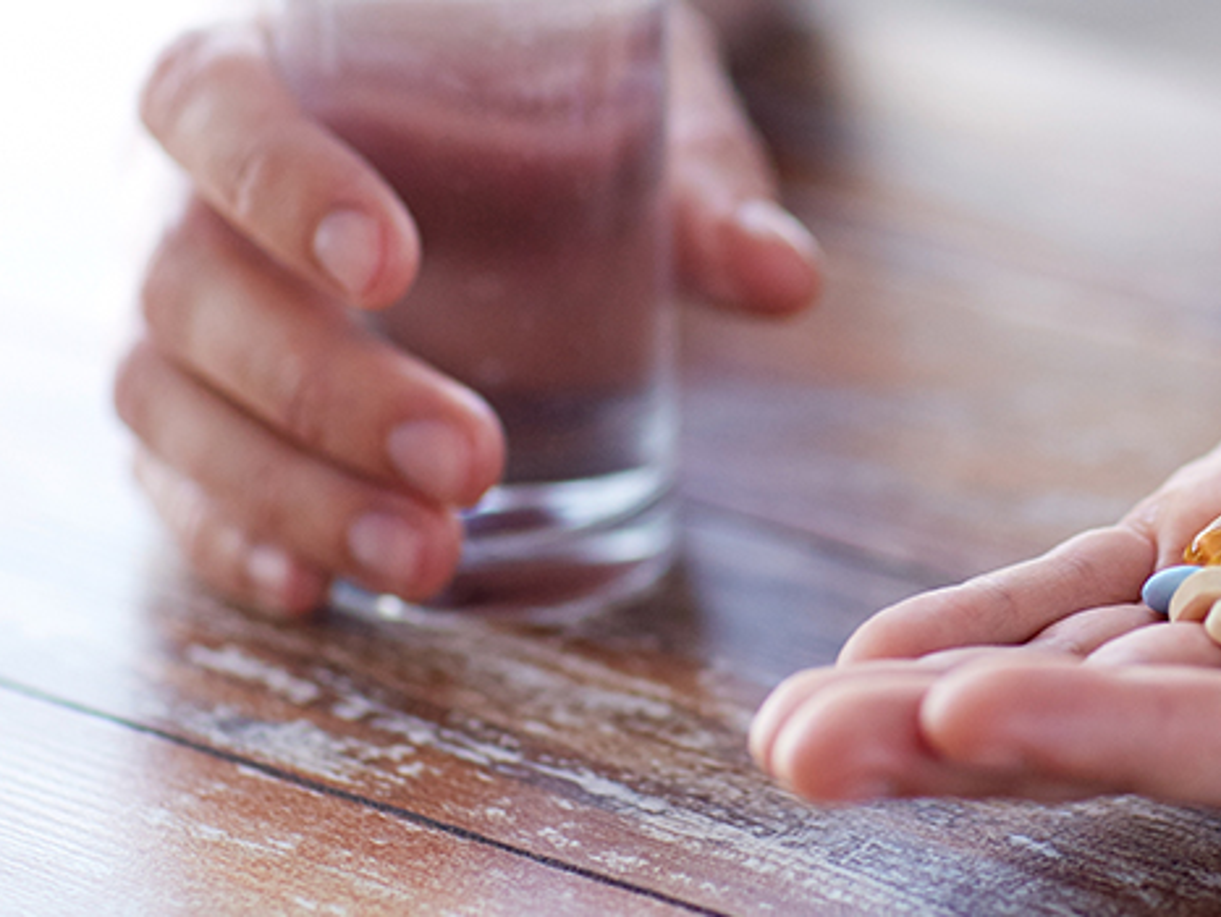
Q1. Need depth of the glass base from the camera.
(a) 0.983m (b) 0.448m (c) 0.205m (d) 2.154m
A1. b

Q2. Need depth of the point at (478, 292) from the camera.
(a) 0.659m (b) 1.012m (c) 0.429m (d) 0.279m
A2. c

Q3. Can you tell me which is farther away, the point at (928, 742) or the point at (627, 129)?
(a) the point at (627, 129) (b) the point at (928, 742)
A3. a

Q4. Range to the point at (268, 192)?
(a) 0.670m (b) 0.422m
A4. b

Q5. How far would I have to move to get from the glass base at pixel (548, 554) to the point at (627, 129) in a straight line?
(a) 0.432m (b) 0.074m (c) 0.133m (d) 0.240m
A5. b

